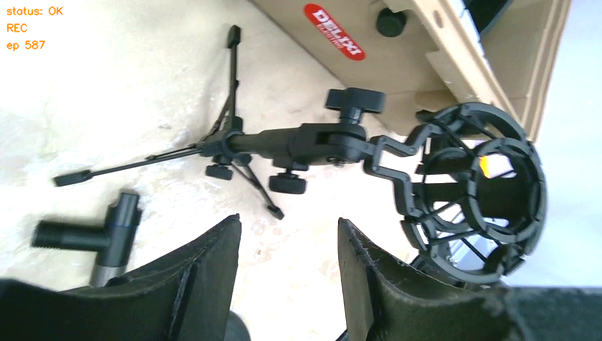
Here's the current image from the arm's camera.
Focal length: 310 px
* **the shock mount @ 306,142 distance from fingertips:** 0.040 meters.
